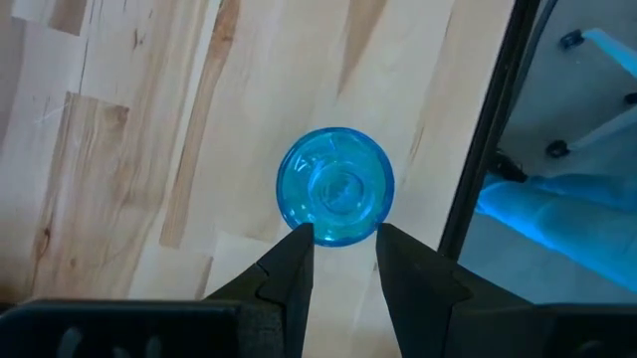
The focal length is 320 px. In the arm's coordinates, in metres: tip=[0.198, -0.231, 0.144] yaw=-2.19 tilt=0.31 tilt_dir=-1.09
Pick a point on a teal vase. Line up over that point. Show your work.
Teal vase: pixel (334, 186)
Where the gripper would land: (323, 209)
Gap right in the image ≈ 0.006 m
Gap up in the image ≈ 0.013 m
Image right, in the arm's axes = (cos(yaw), sin(yaw)) = (cos(-2.19), sin(-2.19)) = (-0.580, -0.814)
Image up, in the arm's axes = (-sin(yaw), cos(yaw)) = (0.814, -0.580)
Move = gap right · image right + gap up · image up = 0.006 · (-0.580, -0.814) + 0.013 · (0.814, -0.580) = (0.007, -0.012) m
Goal = tip + move = (0.198, -0.231) + (0.007, -0.012) = (0.205, -0.243) m
Length of the move = √(0.007² + (-0.012)²) = 0.014 m
Already lined up (within 0.02 m)? 0.014 < 0.02, so yes
